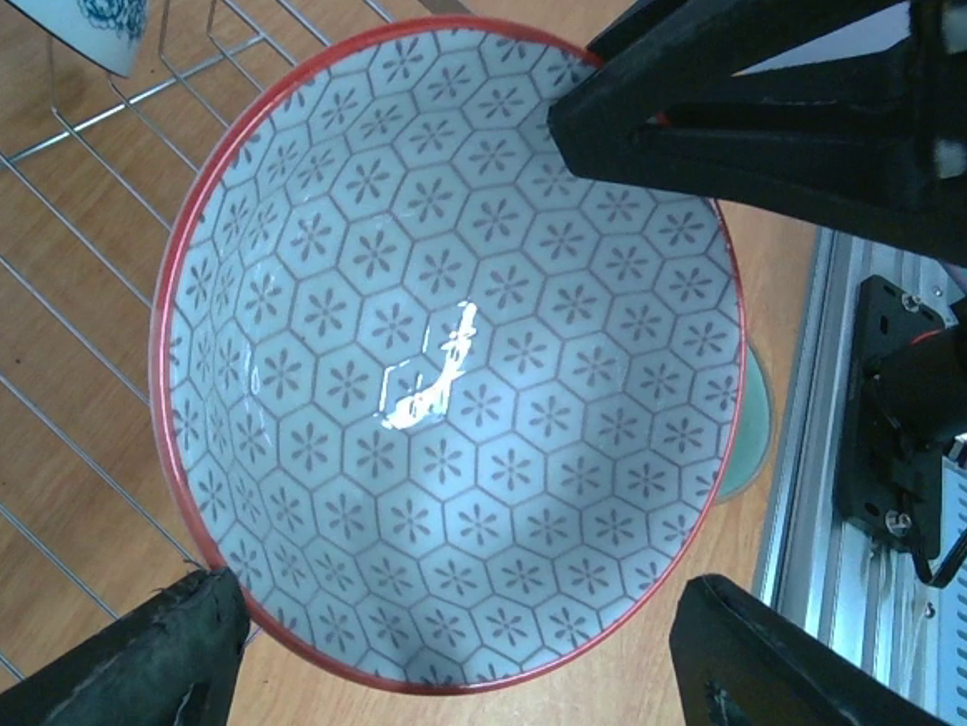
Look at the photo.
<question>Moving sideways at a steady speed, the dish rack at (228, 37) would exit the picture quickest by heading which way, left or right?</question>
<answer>Left.</answer>
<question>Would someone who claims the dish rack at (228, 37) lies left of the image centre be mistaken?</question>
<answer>No.</answer>
